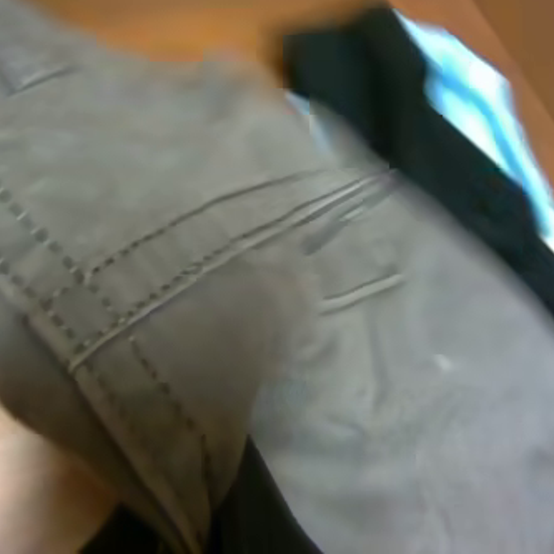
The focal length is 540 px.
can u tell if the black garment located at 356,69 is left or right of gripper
right
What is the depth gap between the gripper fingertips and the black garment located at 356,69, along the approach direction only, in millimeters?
299
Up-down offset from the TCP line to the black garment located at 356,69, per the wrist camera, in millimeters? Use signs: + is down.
-34
